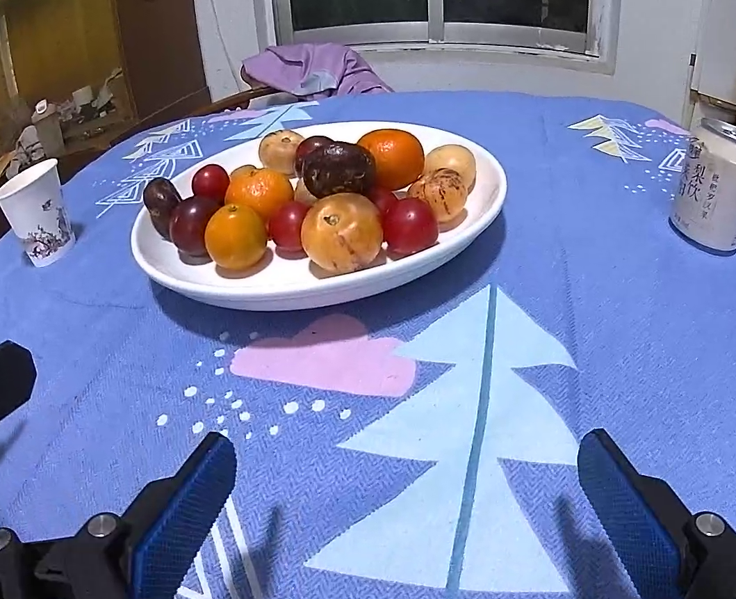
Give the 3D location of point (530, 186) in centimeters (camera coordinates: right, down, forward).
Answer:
(13.0, -9.3, 32.2)

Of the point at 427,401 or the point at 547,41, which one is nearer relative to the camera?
the point at 427,401

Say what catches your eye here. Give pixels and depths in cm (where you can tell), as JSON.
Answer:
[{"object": "speckled yellow-brown fruit", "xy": [342, 232], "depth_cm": 21.4}, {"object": "white plate", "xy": [281, 293], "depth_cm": 18.4}, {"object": "drink can", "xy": [716, 195], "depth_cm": 21.6}, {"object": "paper cup", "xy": [38, 220]}]

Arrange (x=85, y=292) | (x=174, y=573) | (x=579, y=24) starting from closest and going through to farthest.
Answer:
(x=174, y=573) < (x=85, y=292) < (x=579, y=24)

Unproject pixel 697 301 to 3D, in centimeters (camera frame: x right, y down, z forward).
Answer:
(19.8, -0.1, 20.3)

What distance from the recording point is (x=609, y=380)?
0.172 metres

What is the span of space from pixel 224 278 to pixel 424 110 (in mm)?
357

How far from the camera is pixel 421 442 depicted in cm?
16.2

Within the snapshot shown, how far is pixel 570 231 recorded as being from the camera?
269 millimetres

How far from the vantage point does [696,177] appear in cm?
22.7

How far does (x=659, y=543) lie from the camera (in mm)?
57

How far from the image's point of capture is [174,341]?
0.222m

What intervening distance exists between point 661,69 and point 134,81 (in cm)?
162.5

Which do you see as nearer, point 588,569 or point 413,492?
point 588,569

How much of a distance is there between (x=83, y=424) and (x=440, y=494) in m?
0.180

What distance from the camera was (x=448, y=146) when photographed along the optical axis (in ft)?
0.952

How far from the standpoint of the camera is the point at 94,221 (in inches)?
14.86

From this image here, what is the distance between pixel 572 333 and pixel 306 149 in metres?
0.233
